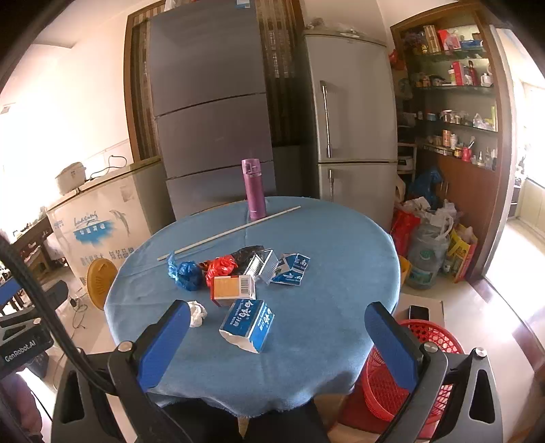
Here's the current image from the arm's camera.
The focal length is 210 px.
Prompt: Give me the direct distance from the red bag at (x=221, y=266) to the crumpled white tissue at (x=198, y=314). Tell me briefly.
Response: Estimated: 10.9 centimeters.

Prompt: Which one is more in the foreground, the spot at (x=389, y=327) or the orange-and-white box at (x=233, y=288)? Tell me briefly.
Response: The spot at (x=389, y=327) is closest.

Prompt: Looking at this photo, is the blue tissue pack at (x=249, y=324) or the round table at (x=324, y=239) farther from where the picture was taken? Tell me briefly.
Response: The round table, I'd say.

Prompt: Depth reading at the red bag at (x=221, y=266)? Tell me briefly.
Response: It's roughly 41.5 centimeters from the lens.

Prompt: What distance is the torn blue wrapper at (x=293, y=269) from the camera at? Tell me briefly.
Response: Looks like 47.1 centimeters.

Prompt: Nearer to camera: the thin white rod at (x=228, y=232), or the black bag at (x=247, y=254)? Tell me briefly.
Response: It's the black bag.

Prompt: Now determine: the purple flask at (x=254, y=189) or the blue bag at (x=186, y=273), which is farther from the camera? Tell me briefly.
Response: I'd go with the purple flask.

